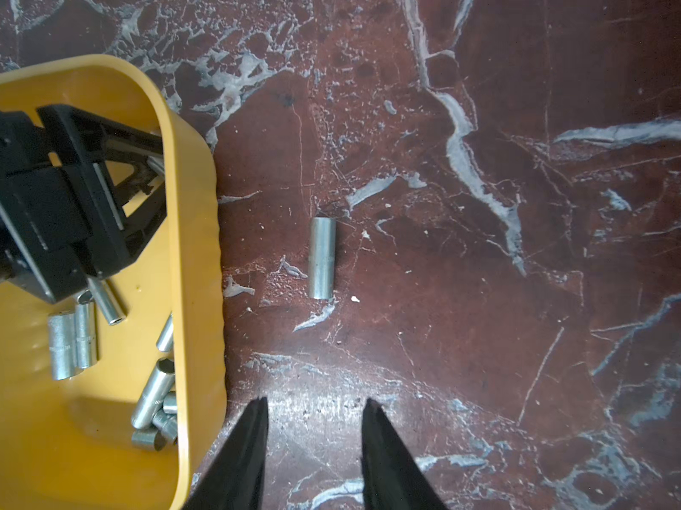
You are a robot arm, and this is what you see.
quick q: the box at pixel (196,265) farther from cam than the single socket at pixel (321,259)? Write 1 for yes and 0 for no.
0
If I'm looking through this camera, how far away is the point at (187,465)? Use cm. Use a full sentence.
Looking through the camera, the point at (187,465) is about 13.7 centimetres away.
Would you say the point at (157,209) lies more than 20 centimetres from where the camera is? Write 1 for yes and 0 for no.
0
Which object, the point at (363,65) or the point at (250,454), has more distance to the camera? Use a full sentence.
Measured from the camera, the farther of the point at (363,65) and the point at (250,454) is the point at (363,65).
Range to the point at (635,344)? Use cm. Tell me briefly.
The depth of the point at (635,344) is 17.9 centimetres.
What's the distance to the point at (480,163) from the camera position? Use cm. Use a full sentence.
Relative to the camera, the point at (480,163) sits at a depth of 18.3 centimetres.
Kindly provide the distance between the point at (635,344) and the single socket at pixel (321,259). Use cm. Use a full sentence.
The actual distance between the point at (635,344) and the single socket at pixel (321,259) is close to 18.1 centimetres.
